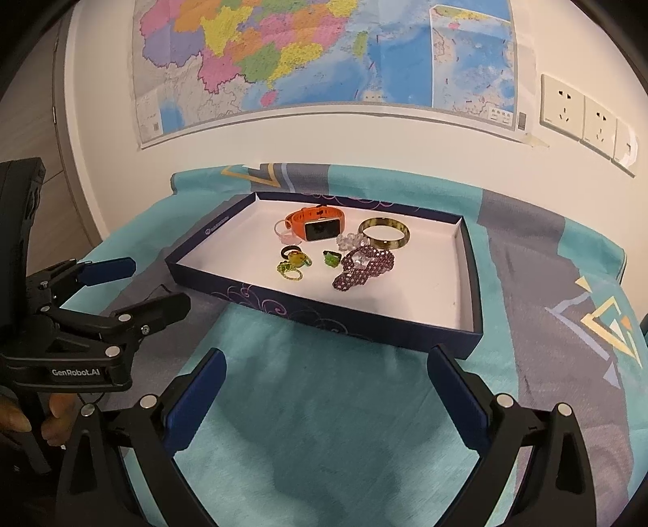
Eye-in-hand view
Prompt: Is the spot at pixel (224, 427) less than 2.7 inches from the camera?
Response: no

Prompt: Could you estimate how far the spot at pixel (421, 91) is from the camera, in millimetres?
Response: It's roughly 267 millimetres from the lens.

